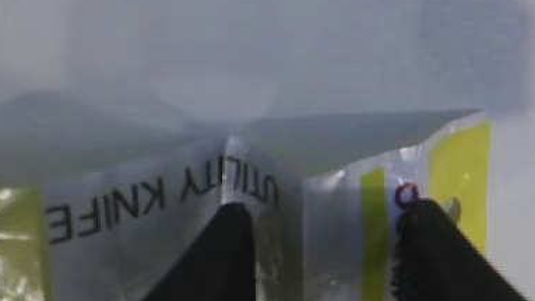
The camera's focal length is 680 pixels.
sideways offset of the yellow-and-white waste paper wrapper from fingertips: 1.8 in to the left
the yellow-and-white waste paper wrapper camera distance: 4.1 in
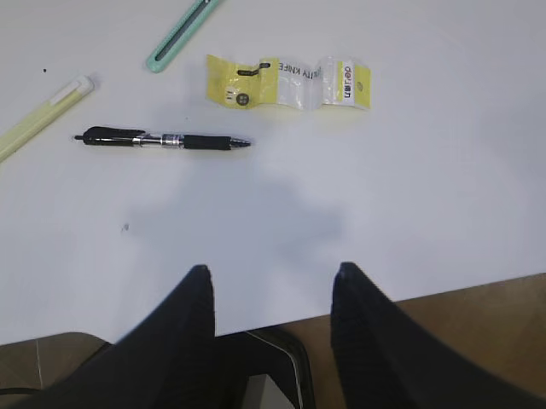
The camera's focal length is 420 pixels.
sideways offset of the black pen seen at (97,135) from fingertips: 5.4 in to the left
the black pen camera distance: 13.6 in
